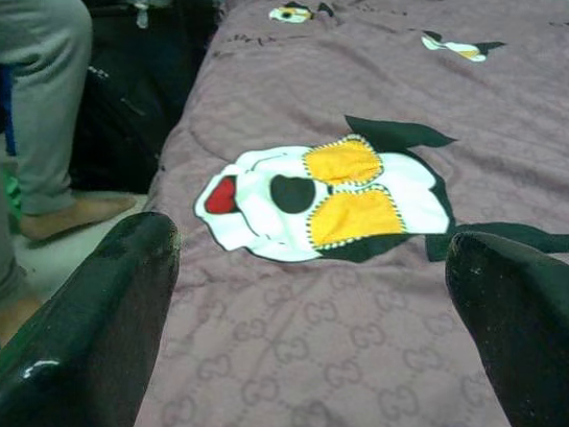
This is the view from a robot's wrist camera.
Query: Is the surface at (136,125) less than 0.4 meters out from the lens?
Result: no
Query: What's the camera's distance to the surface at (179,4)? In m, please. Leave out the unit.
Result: 1.038
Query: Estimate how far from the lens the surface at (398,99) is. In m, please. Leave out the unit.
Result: 0.473
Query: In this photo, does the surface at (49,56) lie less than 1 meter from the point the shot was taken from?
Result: yes
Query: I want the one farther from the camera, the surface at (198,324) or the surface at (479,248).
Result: surface at (198,324)
